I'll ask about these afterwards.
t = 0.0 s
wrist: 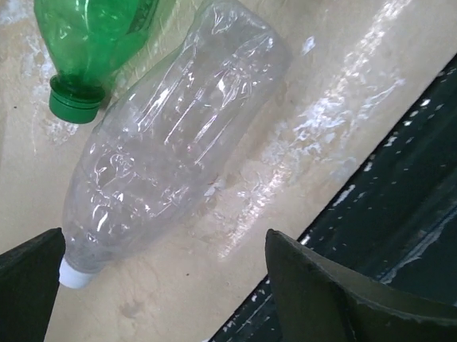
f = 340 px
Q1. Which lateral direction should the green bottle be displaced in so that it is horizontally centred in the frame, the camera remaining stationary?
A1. right

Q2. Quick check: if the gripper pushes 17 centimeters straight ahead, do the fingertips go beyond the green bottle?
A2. yes

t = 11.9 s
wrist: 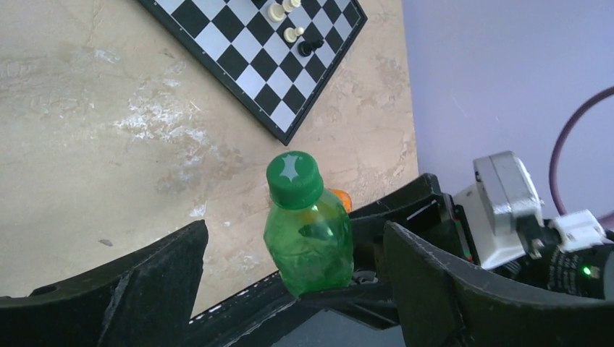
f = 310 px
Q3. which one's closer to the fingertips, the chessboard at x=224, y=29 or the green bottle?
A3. green bottle

